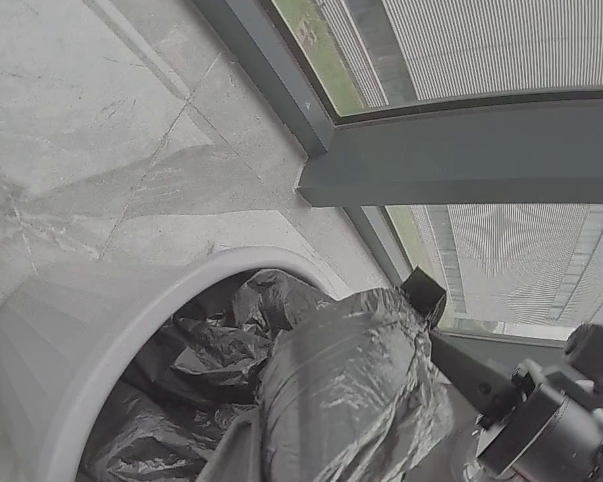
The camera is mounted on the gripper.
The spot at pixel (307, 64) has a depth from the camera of 55cm.
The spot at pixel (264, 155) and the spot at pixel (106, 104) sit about 27cm from each other.
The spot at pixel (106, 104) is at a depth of 31cm.
